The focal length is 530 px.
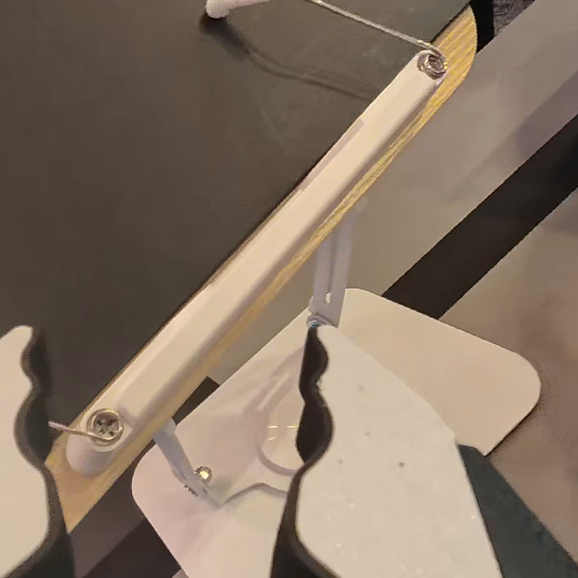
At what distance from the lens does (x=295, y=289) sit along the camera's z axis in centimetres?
44.7

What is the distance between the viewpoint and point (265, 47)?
0.242 meters

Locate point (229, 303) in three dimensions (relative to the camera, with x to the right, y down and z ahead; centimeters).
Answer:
(-2.2, 0.6, 17.5)

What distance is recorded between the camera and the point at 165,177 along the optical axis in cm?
20.4

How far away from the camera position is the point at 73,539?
0.327 meters

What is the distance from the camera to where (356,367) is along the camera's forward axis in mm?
112

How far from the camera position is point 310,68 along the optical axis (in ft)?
0.800

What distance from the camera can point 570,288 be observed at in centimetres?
36.9

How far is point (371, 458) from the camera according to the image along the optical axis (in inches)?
3.44

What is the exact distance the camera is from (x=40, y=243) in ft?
0.586

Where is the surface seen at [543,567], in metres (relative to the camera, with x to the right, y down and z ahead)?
(0.032, 0.037, 0.073)
